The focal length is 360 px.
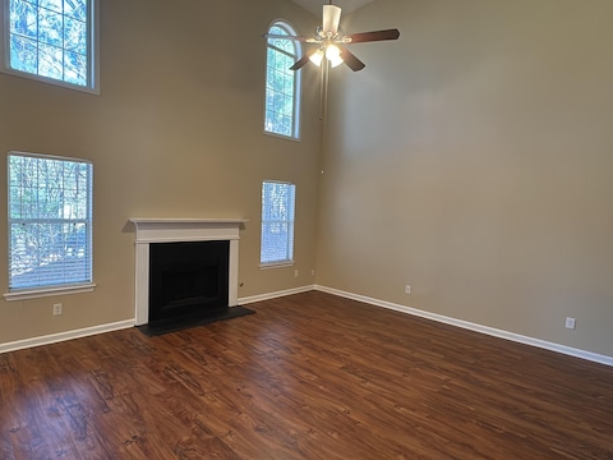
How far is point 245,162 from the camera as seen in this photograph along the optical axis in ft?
17.7

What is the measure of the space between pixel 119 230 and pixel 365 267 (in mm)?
3730

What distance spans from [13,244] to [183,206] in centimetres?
188

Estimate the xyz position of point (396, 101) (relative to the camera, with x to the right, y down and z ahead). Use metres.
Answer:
(1.32, -1.91, 5.54)

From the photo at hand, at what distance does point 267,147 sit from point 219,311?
8.49ft

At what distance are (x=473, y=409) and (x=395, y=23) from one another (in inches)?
205

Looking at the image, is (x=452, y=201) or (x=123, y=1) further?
(x=452, y=201)

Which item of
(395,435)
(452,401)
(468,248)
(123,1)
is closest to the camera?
(395,435)

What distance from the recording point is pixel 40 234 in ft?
11.7

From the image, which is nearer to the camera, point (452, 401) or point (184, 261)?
point (452, 401)

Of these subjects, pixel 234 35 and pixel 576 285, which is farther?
pixel 234 35

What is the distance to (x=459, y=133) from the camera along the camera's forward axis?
16.4 ft

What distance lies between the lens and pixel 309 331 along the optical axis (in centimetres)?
451

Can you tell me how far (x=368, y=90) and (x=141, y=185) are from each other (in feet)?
12.3

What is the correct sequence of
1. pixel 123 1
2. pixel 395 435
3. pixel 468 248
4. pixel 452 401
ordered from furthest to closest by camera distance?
1. pixel 468 248
2. pixel 123 1
3. pixel 452 401
4. pixel 395 435

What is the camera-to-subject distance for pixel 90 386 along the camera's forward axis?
2.87 m

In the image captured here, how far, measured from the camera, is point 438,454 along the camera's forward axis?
7.80 feet

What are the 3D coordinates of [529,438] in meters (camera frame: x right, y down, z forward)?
(1.54, 1.45, 2.65)

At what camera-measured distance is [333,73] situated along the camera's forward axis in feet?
20.7

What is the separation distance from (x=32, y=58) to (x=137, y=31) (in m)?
1.14

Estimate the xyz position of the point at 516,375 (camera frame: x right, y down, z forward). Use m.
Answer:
(2.02, 1.40, 3.68)

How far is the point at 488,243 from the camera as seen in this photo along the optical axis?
4.80m

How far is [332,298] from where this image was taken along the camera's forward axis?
621 cm
